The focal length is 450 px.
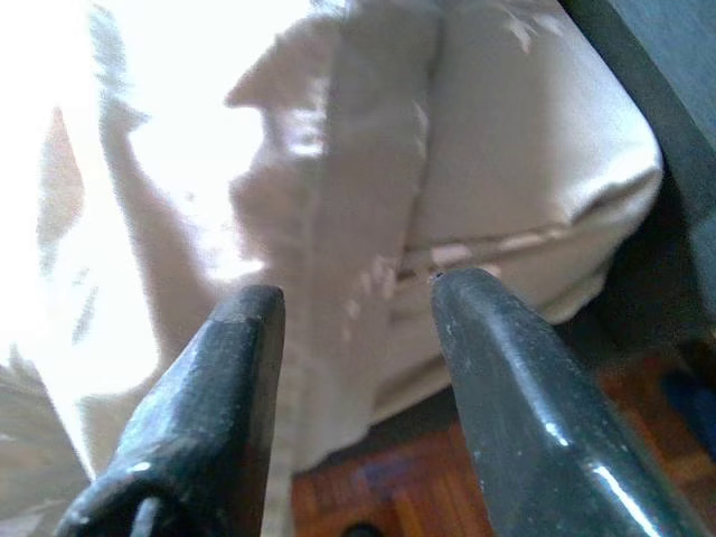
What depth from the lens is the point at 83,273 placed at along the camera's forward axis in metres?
0.14

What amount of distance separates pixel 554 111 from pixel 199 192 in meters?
0.22

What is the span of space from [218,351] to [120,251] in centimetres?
8.9

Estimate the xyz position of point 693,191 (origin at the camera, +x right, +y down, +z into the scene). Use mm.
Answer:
(192, -41, 251)

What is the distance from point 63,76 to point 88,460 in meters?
0.14

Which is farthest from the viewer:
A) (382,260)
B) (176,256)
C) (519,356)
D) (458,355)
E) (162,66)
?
(382,260)

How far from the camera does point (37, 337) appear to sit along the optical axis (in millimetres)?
139

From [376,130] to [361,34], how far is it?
0.133 ft

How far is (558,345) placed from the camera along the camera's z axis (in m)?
0.07

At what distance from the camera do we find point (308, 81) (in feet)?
0.54

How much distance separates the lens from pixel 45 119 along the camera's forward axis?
6.33 inches

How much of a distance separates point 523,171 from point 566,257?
0.06 metres

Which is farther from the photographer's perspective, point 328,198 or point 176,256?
point 328,198

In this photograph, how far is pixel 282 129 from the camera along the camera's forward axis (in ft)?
0.51

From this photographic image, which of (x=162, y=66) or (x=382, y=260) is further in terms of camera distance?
(x=382, y=260)

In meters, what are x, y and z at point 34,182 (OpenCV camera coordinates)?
(-0.111, -0.028, 0.151)

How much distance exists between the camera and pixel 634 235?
29.6 cm

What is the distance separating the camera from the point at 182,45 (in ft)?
0.55

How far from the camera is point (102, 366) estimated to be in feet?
0.43

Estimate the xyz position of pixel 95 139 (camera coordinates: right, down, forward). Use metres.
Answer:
(-0.088, -0.042, 0.149)

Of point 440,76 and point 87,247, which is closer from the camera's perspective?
point 87,247

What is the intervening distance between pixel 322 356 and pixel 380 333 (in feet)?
0.12

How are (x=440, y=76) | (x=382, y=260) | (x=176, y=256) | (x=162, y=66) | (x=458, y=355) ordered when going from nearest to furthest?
(x=458, y=355)
(x=176, y=256)
(x=162, y=66)
(x=382, y=260)
(x=440, y=76)
